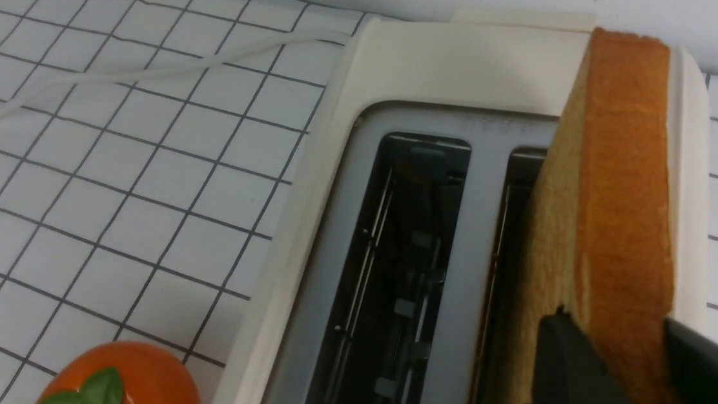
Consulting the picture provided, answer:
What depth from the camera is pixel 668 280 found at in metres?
0.103

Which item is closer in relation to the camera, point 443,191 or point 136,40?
point 443,191

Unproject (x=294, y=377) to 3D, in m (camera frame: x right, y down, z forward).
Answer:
(-0.018, 0.048, 0.160)

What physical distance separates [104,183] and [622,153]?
1.221 ft

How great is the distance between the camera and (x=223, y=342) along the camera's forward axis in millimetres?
340

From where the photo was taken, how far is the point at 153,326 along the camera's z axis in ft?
1.155

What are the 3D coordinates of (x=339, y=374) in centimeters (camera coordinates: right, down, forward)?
(-0.6, 5.1, 17.1)

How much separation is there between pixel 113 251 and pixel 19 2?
0.297 m

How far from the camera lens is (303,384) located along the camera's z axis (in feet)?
0.520

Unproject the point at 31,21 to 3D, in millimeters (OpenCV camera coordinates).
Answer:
(-282, -155, 518)

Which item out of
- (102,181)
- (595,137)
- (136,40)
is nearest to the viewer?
(595,137)

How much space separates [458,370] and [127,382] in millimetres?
206

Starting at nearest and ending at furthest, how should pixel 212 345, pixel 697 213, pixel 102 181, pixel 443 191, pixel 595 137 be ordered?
pixel 595 137 < pixel 697 213 < pixel 443 191 < pixel 212 345 < pixel 102 181

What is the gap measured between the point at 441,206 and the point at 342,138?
4.5 centimetres

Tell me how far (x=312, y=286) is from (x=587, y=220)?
0.088 metres

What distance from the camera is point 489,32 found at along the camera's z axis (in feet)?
0.664

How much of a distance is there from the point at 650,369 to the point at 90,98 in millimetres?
451

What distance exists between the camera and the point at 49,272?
0.385m

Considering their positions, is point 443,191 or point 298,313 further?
point 443,191

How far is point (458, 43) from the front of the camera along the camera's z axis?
201 mm

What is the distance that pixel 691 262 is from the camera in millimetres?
158

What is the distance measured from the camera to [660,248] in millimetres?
106

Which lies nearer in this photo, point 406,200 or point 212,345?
point 406,200
